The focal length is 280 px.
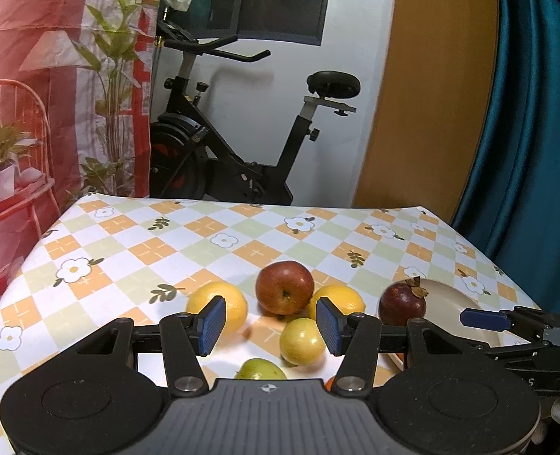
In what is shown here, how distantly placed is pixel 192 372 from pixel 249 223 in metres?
0.401

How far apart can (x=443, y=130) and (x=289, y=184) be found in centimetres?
84.1

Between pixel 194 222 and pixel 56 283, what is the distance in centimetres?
23.9

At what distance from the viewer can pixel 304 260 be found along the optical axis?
38.7 cm

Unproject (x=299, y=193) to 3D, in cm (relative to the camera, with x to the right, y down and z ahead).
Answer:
(9.4, -16.5, 134.9)

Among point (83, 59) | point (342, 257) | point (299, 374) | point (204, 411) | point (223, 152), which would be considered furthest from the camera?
point (223, 152)

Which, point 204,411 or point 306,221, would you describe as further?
point 306,221

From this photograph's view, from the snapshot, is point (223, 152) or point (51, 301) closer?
point (51, 301)

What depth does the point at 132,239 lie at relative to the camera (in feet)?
1.192

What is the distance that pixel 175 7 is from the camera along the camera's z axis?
1.050 meters

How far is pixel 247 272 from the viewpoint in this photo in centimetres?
34.6

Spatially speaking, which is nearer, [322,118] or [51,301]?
[51,301]

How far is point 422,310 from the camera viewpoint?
0.262m

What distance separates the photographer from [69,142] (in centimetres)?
61.9

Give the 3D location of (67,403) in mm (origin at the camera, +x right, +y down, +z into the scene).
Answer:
(-50, 41, 40)

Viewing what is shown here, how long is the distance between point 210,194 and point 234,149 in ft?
0.874

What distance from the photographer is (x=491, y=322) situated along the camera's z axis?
0.199 m

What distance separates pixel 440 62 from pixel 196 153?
3.075 feet

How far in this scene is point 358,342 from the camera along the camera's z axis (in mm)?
79

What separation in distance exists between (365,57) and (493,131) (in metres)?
0.736

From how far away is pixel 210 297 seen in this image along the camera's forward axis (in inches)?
9.16

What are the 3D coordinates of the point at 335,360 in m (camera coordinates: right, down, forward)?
(0.055, 0.129, 0.244)

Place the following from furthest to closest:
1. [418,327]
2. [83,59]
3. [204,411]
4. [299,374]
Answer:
1. [83,59]
2. [299,374]
3. [418,327]
4. [204,411]
